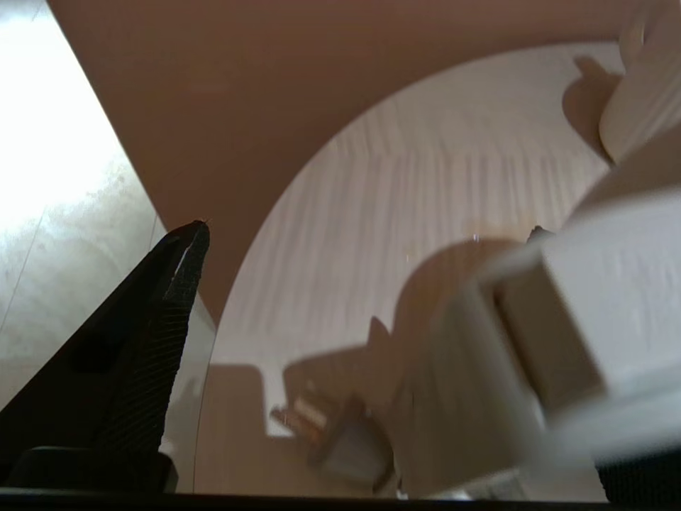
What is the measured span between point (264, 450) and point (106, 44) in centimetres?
34.3

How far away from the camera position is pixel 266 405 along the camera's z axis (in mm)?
237

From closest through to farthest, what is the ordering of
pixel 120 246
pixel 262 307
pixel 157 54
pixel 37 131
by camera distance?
pixel 262 307 → pixel 157 54 → pixel 120 246 → pixel 37 131

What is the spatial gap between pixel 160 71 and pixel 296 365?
0.30 metres

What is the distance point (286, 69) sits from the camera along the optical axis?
0.40 m

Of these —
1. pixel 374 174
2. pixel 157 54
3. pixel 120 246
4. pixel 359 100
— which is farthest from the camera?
pixel 120 246

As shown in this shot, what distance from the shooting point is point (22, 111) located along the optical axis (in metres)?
1.43

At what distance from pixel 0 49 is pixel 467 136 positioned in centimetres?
190.0

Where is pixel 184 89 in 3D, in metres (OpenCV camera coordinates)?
(-0.141, -0.150, 0.414)

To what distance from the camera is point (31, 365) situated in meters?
1.02

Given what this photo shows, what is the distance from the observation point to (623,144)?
0.31 meters

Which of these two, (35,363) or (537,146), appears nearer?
(537,146)

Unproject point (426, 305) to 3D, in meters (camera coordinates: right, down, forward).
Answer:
(0.049, 0.029, 0.266)

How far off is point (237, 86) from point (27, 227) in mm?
1094

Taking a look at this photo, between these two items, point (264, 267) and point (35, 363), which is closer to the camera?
point (264, 267)

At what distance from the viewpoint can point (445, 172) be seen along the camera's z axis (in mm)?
311

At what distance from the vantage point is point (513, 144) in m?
0.33

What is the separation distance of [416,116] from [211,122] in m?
0.22

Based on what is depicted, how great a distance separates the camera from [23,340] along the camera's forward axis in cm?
105.1

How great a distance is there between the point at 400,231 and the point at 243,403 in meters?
0.14

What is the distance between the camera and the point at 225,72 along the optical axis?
1.313ft

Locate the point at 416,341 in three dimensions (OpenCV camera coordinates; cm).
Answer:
(4.2, 4.7, 25.7)

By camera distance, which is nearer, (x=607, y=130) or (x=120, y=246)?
(x=607, y=130)
